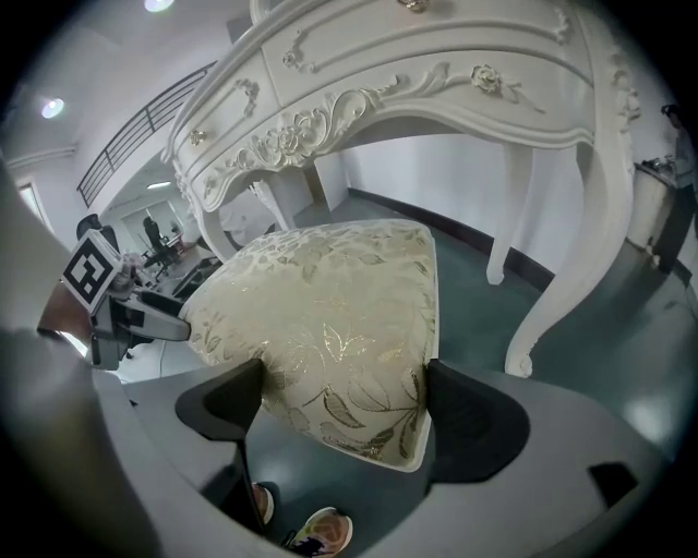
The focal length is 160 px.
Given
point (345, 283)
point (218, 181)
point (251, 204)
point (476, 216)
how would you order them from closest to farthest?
point (345, 283), point (218, 181), point (476, 216), point (251, 204)

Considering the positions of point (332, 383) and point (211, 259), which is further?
point (211, 259)

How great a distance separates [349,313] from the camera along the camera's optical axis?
3.77 inches

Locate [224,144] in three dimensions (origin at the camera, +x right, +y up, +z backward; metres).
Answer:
(-0.237, 0.253, -0.216)

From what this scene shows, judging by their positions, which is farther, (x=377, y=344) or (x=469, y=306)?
(x=469, y=306)

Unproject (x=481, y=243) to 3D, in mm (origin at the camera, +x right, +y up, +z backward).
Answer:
(676, 174, -702)

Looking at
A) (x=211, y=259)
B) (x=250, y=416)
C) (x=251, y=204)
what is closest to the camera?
(x=250, y=416)

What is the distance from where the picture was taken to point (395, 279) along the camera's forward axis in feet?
0.35

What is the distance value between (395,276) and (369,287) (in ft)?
0.07

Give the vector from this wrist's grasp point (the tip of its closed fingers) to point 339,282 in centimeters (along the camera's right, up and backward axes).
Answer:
(0.1, 5.0, -0.1)

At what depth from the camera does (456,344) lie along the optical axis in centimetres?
50.0

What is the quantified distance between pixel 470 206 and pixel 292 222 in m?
0.91

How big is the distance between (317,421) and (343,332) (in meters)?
0.05

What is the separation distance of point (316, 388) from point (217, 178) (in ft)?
1.41

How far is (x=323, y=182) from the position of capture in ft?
5.12

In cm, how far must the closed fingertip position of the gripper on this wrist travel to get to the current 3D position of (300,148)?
26.4

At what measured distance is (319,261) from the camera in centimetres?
12.2

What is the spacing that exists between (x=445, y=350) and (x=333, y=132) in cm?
66.1

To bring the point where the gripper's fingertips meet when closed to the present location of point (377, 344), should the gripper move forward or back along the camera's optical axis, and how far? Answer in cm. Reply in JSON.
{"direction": "back", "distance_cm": 2.6}

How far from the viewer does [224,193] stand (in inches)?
11.67

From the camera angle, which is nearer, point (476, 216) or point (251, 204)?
point (476, 216)

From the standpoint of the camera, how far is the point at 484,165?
1.698 ft

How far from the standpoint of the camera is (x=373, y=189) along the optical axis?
1495 mm

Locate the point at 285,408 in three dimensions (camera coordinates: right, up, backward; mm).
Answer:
(-35, -71, -72)

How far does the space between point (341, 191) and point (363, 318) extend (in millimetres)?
2085

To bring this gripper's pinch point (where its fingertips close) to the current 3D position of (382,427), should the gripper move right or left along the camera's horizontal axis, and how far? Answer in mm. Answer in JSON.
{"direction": "right", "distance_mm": 22}

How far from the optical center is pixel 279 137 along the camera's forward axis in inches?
7.51
